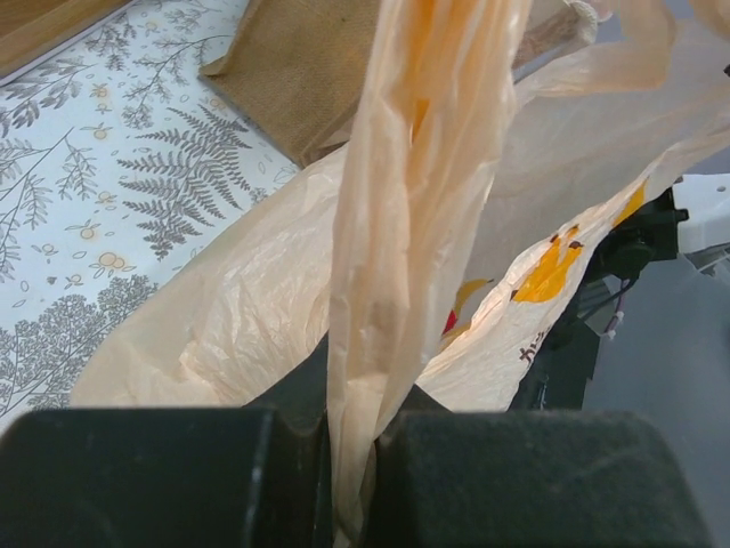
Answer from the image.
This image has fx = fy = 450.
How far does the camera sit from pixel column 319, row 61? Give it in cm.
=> 38.5 cm, roughly.
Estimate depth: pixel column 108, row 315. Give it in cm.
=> Looks like 30.8 cm.
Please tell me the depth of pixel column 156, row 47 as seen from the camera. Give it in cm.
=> Around 40.5 cm.
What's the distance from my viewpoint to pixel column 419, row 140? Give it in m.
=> 0.072 m or so.
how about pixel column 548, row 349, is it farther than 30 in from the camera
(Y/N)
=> N
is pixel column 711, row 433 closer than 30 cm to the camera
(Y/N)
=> N
